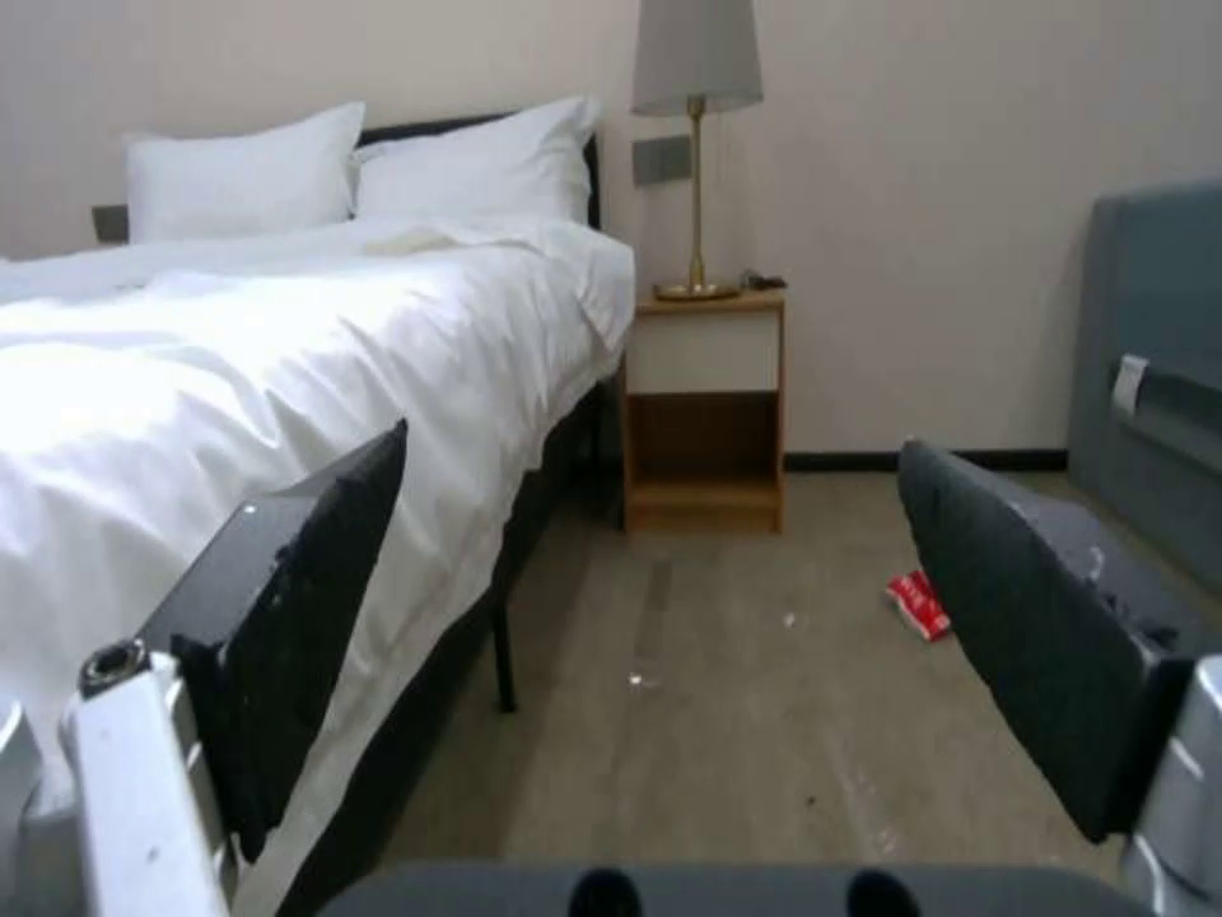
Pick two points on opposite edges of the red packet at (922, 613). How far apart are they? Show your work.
Real span: about 13.9 cm
Endpoints: (901, 576), (936, 638)
Apparent span = sqrt((936 - 901)^2 + (638 - 576)^2) = 71 px
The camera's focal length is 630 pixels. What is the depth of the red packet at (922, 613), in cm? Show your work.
Distance from the camera = focal length * real span / apparent span = 630 * 13.9 / 71 = 123.3 cm
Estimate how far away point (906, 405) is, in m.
1.834
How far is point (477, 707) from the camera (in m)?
1.063
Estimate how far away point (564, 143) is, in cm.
170.7
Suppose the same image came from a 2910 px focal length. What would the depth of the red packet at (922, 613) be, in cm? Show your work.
Distance from the camera = focal length * real span / apparent span = 2910 * 13.9 / 71 = 569.7 cm
